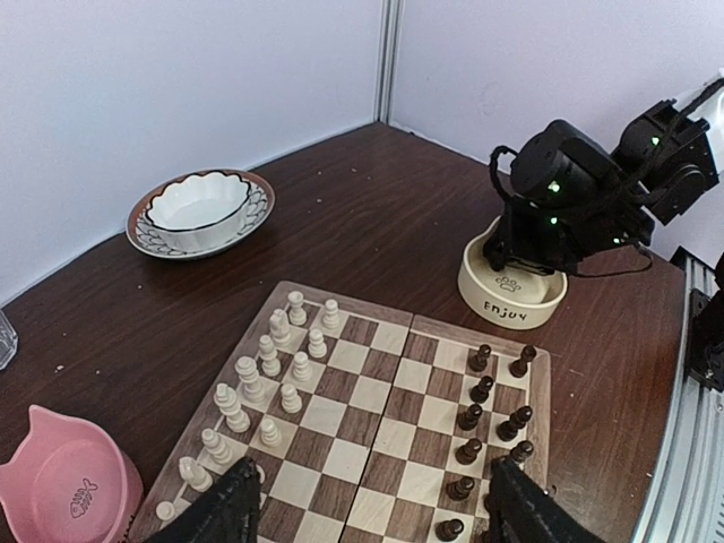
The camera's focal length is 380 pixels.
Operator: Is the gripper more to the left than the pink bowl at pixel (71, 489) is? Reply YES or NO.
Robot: NO
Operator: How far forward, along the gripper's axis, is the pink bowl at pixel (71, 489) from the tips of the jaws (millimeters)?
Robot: 61 millimetres
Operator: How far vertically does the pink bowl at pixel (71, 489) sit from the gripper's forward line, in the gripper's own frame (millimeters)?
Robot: Down by 160 millimetres
